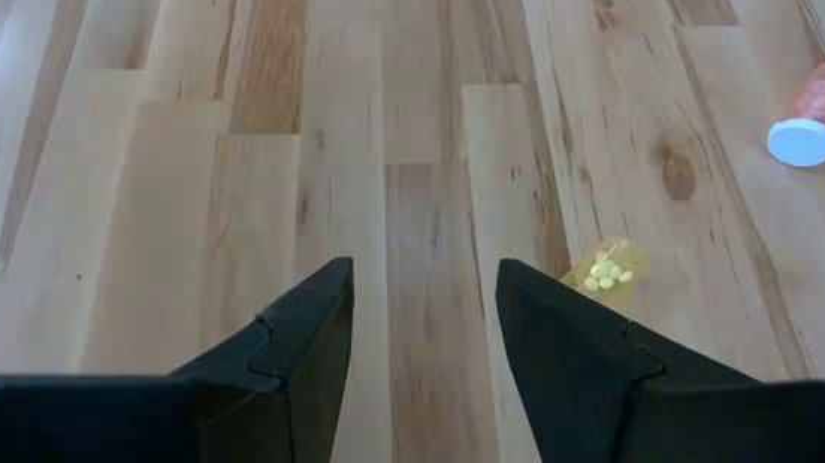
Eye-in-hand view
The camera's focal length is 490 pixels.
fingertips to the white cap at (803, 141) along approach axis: 14.1cm.
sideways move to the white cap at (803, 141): 19.7cm right.
